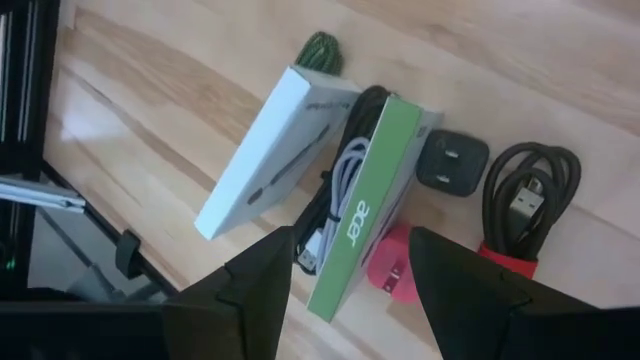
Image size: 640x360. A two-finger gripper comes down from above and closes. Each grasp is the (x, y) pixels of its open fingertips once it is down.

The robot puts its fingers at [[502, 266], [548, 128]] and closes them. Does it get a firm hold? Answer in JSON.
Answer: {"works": true}

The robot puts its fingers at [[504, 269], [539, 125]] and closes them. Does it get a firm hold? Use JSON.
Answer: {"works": true}

